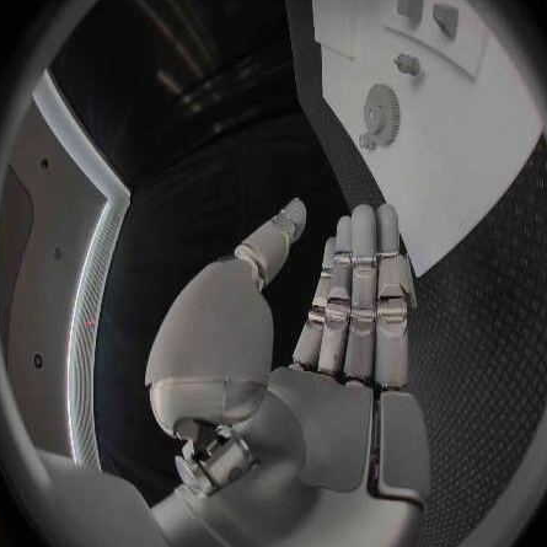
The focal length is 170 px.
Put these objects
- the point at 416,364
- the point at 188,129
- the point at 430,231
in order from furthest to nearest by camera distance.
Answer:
1. the point at 188,129
2. the point at 416,364
3. the point at 430,231

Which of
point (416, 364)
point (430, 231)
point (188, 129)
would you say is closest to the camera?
point (430, 231)

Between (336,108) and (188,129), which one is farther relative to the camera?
(188,129)

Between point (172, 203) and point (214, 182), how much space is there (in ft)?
1.520

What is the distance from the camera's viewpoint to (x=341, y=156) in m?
0.304

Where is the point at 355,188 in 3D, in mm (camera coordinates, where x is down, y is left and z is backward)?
(-134, -160, -284)

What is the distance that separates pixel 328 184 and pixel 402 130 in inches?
52.78

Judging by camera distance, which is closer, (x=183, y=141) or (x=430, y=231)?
(x=430, y=231)

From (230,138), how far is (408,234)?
6.097 feet

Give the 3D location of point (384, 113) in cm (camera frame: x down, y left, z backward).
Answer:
(-13.6, -11.4, -11.9)

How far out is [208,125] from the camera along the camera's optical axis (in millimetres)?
1334

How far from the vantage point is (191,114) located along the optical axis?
3.820 ft

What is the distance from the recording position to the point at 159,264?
131.0cm

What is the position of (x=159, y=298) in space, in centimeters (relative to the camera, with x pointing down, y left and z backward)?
(16.8, 98.2, -123.7)

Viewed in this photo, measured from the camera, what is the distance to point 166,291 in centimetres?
124.8

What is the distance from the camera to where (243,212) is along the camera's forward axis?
1.361m

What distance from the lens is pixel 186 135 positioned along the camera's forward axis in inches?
52.15

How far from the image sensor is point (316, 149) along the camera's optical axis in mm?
1407

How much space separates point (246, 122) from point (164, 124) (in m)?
0.817

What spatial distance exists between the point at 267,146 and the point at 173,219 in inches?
41.67

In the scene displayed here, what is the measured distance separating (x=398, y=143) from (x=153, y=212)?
1.944 meters

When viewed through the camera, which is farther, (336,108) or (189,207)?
(189,207)

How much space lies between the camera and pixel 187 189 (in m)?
1.452
